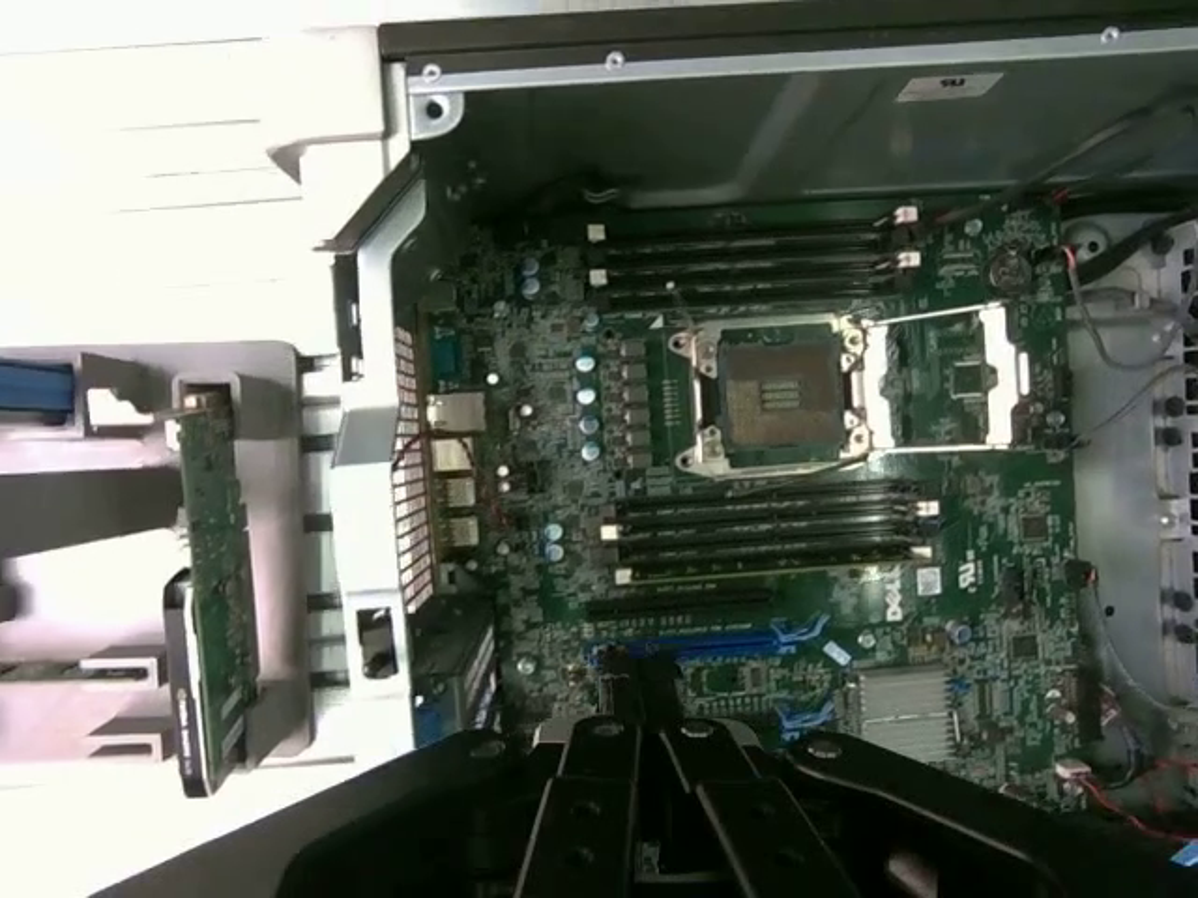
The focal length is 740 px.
Q: What's the minimum gripper opening that fits around the CPU socket at pixel x=775, y=382?
A: 8.0 cm
Q: In the actual world, the CPU socket at pixel x=775, y=382 is how far from the motherboard at pixel x=751, y=448?
A: 3.3 cm
Q: Camera distance of the motherboard at pixel x=751, y=448?
A: 35.1 cm
Q: What is the distance between the camera and the CPU socket at pixel x=775, y=382?
A: 34.9 cm
